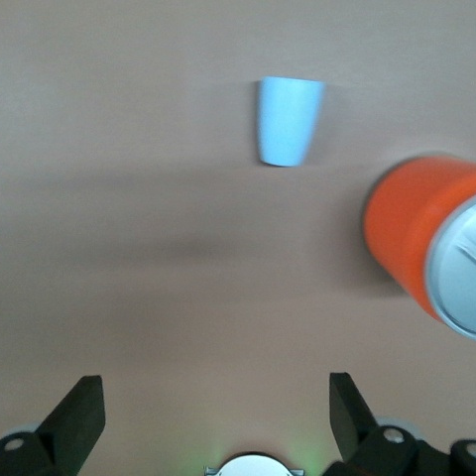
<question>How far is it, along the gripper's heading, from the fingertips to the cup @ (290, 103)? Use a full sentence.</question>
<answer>Along the gripper's pointing direction, the cup @ (290, 103) lies ahead of the fingertips by 32.2 centimetres.</answer>
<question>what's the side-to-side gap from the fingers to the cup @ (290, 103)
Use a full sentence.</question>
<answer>The off-center distance of the cup @ (290, 103) from the gripper centerline is 7.1 centimetres to the right.</answer>
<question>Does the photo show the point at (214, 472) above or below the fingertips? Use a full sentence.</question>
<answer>The point at (214, 472) appears below the fingertips in the photo.</answer>
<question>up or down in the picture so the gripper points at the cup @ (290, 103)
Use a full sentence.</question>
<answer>Going by the hand-eye camera, the hand must shift toward the cup @ (290, 103) up.</answer>
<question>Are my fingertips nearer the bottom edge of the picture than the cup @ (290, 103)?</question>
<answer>Yes.</answer>
